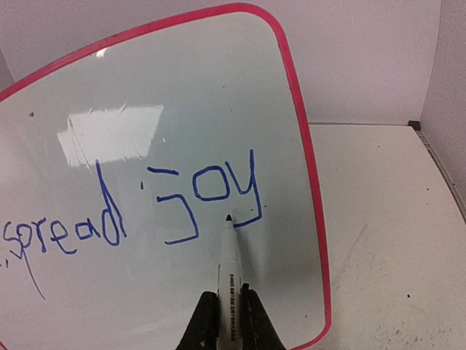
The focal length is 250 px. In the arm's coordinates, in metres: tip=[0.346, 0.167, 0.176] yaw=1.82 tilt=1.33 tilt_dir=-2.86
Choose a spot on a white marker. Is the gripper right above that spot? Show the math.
White marker: pixel (231, 255)
Spot straight below the gripper: (233, 301)
Error right in the picture ≈ 0.000 m
Error up in the picture ≈ 0.023 m
Picture right, in the arm's axes = (cos(yaw), sin(yaw)) = (cos(1.82), sin(1.82)) = (-0.247, 0.969)
Picture up, in the arm's axes = (-sin(yaw), cos(yaw)) = (-0.969, -0.247)
Move = error right × picture right + error up × picture up = 0.000 × (-0.247, 0.969) + 0.023 × (-0.969, -0.247) = (-0.022, -0.006) m
Goal = tip + move = (0.346, 0.167) + (-0.022, -0.006) = (0.324, 0.161) m
Length of the move = √((-0.022)² + (-0.006)²) = 0.023 m
Lined up (within 0.02 m)? 0.023 ≥ 0.02, so no
